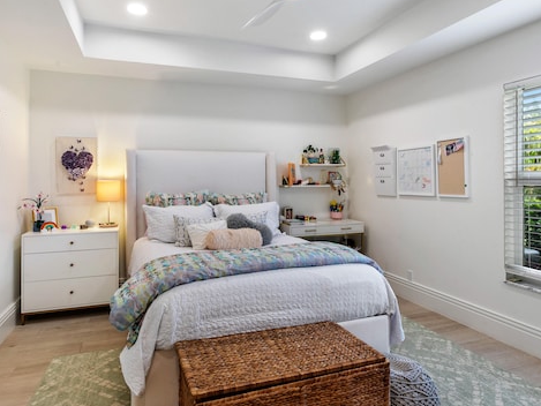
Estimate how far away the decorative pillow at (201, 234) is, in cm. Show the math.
Opposite edges: (188, 233), (226, 227)
Actual size: about 34.3 cm
Size in the image = sqrt((226 - 188)^2 + (233 - 227)^2) = 38 px
Focal length: about 370 px
Depth = focal length * actual size / size in the image = 370 * 34.3 / 38 = 334.0 cm
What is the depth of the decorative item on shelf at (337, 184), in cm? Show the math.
Opposite edges: (327, 172), (346, 191)
Actual size: about 34.5 cm
Size in the image = sqrt((346 - 327)^2 + (191 - 172)^2) = 27 px
Depth = focal length * actual size / size in the image = 370 * 34.5 / 27 = 472.8 cm
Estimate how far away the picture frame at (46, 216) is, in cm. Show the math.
Opposite edges: (32, 214), (58, 214)
Actual size: about 25.3 cm
Size in the image = 58 - 32 = 26 px
Depth = focal length * actual size / size in the image = 370 * 25.3 / 26 = 360.0 cm
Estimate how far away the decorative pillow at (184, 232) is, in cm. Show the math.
Opposite edges: (173, 220), (212, 220)
Actual size: about 35.9 cm
Size in the image = 212 - 173 = 39 px
Depth = focal length * actual size / size in the image = 370 * 35.9 / 39 = 340.6 cm
